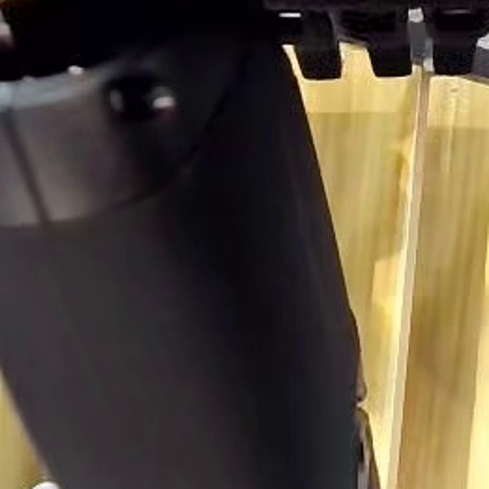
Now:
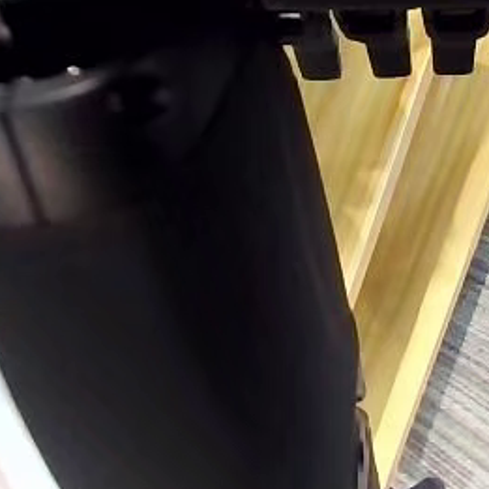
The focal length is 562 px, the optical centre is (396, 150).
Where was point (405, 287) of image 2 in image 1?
[457, 359]
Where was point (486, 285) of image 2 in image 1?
out of view
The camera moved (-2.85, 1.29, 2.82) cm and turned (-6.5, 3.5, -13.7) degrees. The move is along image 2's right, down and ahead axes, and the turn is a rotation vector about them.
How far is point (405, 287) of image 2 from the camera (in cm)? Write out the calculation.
Same point in image 1: (457, 359)
Lens distortion: small
Without the rotation = (457, 359) rotated by (6.5, -3.5, 13.7) degrees = (379, 293)
Disparity in x = 379 - 405 = -26 px
Pixels from centre = 379 - 396 = -17 px
Depth = (focal length · move right - pixels from centre · move ahead) / disparity = (562 · (-2.85) - (-17) · 2.82) / (-26) = (-1601.7 - (-47.94)) / (-26) = -1553.76 / (-26) = 59.8 cm
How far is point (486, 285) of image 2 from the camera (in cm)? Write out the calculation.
Same point in image 1: out of view, so can't triangulate
Estimated depth ≈ 66.0 cm
